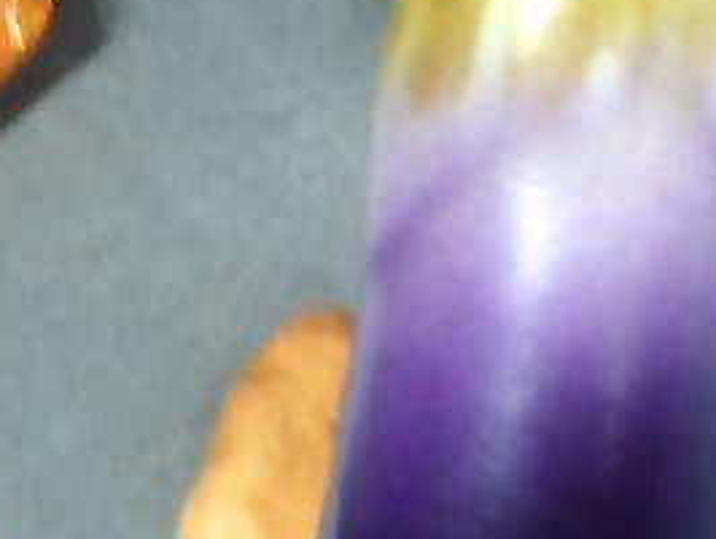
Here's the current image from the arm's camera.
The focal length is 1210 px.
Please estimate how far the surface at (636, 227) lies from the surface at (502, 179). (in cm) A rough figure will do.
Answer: 1 centimetre
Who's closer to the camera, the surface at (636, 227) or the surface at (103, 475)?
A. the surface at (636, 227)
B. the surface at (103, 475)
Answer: A.
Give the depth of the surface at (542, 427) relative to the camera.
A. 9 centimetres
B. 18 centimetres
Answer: A.
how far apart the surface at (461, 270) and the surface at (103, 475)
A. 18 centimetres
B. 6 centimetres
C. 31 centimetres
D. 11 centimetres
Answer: C.
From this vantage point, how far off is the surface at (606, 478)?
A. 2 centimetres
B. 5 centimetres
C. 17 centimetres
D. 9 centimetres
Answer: D.
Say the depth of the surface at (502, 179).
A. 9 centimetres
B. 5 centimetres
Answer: A.
